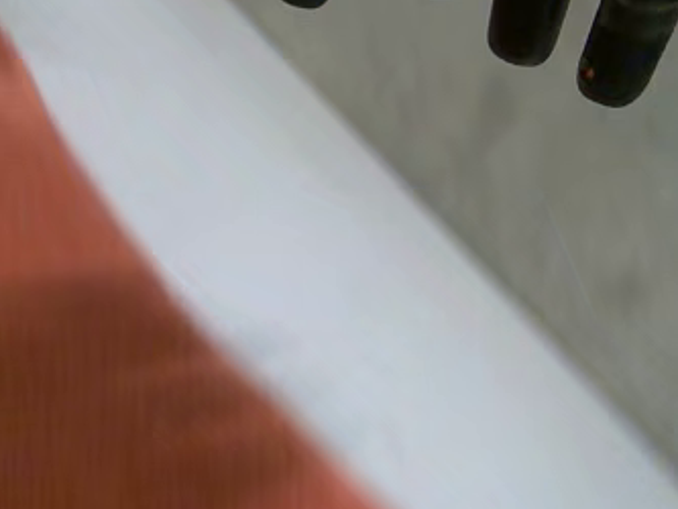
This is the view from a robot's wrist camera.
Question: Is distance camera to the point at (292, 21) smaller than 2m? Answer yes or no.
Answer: Yes

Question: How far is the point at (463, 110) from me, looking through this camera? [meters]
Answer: The depth of the point at (463, 110) is 0.69m.

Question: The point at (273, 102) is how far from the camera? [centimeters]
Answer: The camera is separated from the point at (273, 102) by 64cm.

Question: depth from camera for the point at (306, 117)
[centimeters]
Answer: The z-distance from the camera to the point at (306, 117) is 67cm.

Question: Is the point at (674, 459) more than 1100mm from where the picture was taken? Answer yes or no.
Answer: No

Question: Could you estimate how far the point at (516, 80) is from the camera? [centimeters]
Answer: Measured from the camera, the point at (516, 80) is 67cm away.

